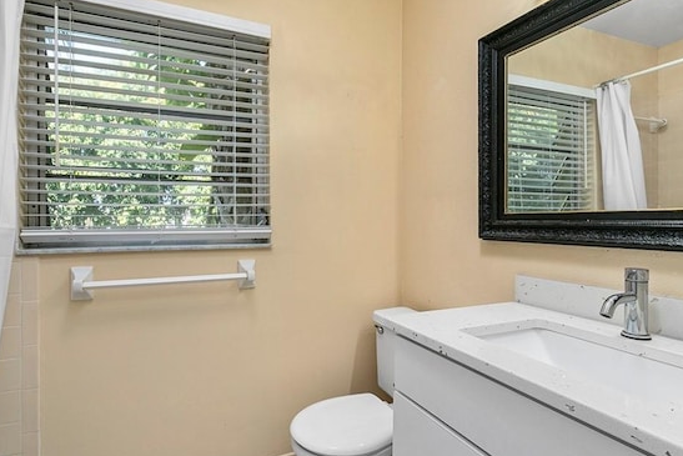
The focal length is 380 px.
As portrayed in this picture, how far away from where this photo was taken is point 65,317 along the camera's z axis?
129cm

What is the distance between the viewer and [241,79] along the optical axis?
1.61 meters

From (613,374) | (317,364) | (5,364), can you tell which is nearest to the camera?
(613,374)

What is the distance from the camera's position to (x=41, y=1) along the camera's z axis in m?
1.27

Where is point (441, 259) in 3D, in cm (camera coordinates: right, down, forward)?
(43, 14, 164)

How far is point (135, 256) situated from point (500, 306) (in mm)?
1307

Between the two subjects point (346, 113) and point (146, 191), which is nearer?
point (146, 191)

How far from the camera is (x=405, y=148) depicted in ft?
6.16

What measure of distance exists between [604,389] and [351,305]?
4.01 ft

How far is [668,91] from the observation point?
95 cm

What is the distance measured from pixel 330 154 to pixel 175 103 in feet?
2.21

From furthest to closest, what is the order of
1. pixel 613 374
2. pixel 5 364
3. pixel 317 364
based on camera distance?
pixel 317 364
pixel 5 364
pixel 613 374

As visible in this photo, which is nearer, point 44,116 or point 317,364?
point 44,116

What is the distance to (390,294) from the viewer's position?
1.88 m

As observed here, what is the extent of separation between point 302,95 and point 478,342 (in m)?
1.27

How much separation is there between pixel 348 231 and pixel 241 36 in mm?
950

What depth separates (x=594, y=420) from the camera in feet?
1.86

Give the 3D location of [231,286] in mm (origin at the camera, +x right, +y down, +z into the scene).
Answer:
(-457, 244, 1540)

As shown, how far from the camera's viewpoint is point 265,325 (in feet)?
5.24

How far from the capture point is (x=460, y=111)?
5.06 feet

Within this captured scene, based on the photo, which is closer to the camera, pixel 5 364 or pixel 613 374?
pixel 613 374

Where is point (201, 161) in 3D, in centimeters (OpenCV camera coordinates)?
(-57, -27, 151)

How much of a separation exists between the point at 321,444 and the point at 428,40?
1.68 meters
